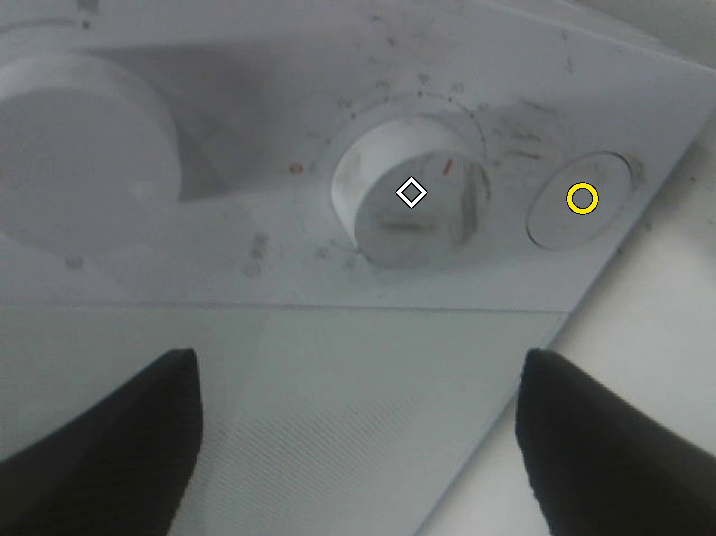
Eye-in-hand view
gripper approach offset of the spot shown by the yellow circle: 0.062 meters
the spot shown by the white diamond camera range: 0.128 meters
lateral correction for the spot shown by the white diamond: Right by 0.013 meters
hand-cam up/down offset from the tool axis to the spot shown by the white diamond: Up by 0.038 meters
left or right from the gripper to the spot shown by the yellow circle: Right
